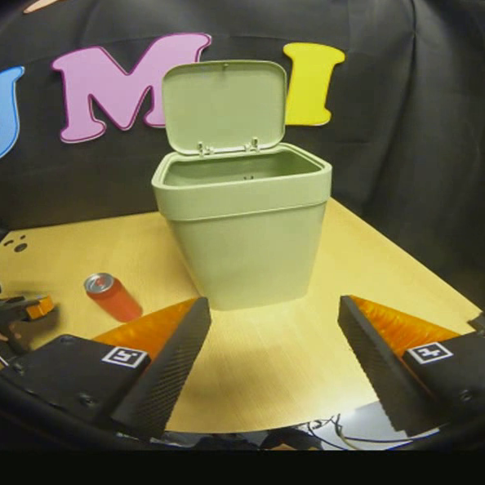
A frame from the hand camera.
1. Please report the distance between the lens and the can. Roughly is fine. Tell me briefly.
Roughly 322 mm from the viewpoint.
2. How wide must the gripper open to fit around the bin? Roughly is fine. Tell me briefly.
The bin: about 208 mm.
3. What's the depth of the bin in this frame? Roughly is fine. Tell me briefly.
304 mm.
